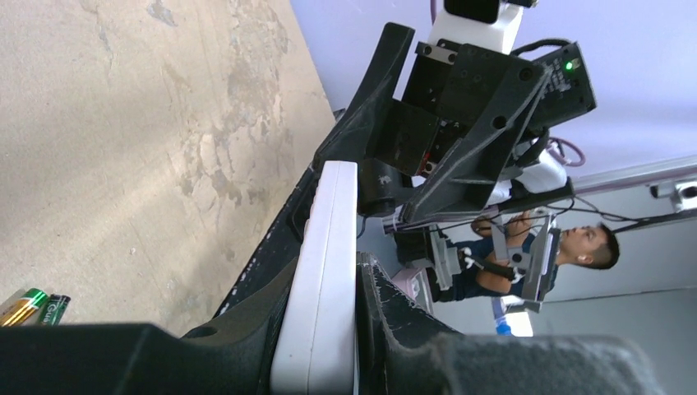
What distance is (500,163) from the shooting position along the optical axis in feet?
0.76

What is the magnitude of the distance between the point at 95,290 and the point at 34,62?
0.495ft

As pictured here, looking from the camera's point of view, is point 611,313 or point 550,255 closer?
point 550,255

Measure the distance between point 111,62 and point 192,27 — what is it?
0.13 meters

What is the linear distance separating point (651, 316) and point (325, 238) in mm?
3754

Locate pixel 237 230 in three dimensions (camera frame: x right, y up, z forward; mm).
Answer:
(-124, -32, 375)

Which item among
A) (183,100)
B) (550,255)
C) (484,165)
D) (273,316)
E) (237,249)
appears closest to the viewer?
(273,316)

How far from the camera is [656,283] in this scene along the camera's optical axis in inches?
113.14

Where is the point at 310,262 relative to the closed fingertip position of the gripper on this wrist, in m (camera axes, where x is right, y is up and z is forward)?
(-0.006, 0.004, -0.034)

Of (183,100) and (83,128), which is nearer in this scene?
(83,128)

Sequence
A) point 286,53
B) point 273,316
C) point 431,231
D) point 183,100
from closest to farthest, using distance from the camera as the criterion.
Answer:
point 273,316 → point 183,100 → point 286,53 → point 431,231

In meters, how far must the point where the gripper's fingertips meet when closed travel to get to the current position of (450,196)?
0.10

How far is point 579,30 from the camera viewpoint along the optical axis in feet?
1.99

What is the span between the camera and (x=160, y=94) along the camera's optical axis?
12.33 inches

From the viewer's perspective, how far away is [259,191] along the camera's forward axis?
1.402 feet

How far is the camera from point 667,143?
684 mm

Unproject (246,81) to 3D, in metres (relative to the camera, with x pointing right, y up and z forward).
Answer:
(-0.137, 0.151, 0.449)

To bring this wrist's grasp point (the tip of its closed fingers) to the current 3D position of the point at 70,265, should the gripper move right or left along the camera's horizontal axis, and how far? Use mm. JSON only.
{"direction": "left", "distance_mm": 169}

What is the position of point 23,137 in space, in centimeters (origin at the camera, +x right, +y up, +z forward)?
(-19.8, 3.7, 20.9)

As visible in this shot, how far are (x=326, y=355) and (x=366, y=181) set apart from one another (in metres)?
0.44

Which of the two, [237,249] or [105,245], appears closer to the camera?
[105,245]

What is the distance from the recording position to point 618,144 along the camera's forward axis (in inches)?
27.65

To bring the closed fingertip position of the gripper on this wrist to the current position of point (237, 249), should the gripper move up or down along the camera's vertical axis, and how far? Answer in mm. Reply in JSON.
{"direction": "down", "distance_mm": 27}

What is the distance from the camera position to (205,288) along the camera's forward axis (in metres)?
0.32

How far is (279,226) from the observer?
17.64 inches

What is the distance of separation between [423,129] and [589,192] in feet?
2.15

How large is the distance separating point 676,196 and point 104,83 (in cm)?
94.4
